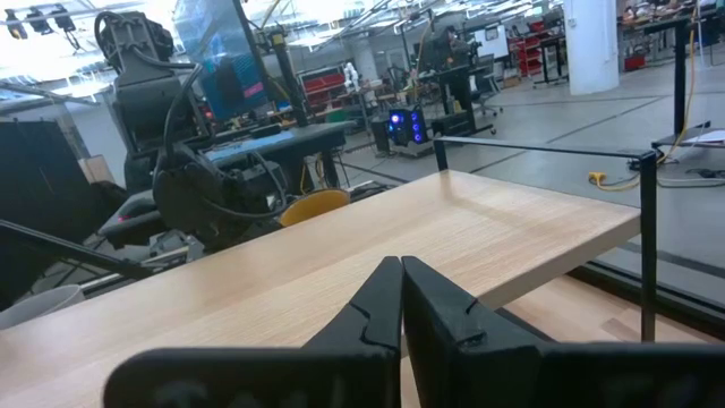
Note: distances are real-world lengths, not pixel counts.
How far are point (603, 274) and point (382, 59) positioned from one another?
4.325m

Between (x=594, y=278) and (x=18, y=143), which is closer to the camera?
(x=594, y=278)

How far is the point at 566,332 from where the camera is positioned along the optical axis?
32.6 cm

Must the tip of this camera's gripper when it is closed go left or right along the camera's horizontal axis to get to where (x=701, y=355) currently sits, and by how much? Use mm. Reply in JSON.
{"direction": "right", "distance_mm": 22}

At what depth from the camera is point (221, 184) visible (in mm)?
439

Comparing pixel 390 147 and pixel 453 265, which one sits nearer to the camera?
pixel 453 265

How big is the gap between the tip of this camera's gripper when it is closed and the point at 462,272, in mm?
147

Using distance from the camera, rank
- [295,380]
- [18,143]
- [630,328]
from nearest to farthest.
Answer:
[295,380], [630,328], [18,143]

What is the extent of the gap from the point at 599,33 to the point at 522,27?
0.846m

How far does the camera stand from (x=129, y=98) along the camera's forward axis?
379 mm

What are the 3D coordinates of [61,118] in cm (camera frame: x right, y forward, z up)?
(-304.4, 366.1, 89.2)

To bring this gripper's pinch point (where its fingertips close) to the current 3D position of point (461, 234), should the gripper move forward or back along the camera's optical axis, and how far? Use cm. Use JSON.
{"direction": "forward", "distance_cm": 19.1}

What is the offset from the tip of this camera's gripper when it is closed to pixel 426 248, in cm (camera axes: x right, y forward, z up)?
(3.8, 17.8, -1.4)

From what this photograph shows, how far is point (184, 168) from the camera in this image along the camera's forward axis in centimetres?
38.3

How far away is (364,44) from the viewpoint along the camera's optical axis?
4.192 metres

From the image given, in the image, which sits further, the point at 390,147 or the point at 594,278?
the point at 390,147

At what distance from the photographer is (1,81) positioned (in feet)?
11.214

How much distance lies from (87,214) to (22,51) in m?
1.610

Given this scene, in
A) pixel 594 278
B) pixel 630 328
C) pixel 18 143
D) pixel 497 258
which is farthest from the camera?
pixel 18 143

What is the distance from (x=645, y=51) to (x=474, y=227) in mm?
6212

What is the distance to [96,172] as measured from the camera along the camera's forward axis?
149.89 inches

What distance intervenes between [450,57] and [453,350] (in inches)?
180.49

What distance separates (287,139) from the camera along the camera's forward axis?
1.204 metres

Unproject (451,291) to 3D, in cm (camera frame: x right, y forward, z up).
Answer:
(1.9, 8.0, -1.8)

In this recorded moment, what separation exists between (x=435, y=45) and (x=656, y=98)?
2.427 m

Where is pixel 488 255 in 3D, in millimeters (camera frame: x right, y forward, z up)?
(87, 257, -34)

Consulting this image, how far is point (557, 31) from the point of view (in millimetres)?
4401
